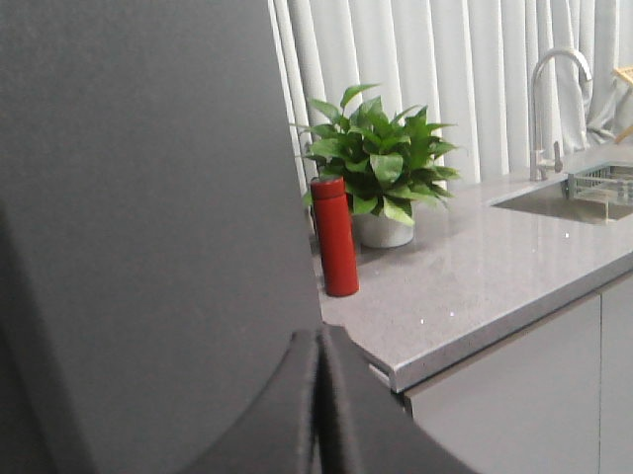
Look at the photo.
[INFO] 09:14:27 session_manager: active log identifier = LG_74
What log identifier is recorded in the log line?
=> The recorded log identifier is LG_74.
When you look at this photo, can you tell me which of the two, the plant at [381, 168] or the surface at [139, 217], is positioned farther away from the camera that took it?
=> plant at [381, 168]
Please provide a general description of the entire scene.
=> The photo shows a speckled grey countertop with a red cylindrical bottle and a leafy green plant in a white pot, and a sink with a curved faucet farther along. A large dark grey surface fills the left side, and pale curtains hang in the background. Dark, blurred shapes appear in the foreground at the bottom.
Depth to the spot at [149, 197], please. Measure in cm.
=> 41.0
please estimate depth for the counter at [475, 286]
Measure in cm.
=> 92.7
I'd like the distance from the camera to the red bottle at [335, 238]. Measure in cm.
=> 95.9
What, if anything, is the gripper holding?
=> Nothing.
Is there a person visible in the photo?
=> No.
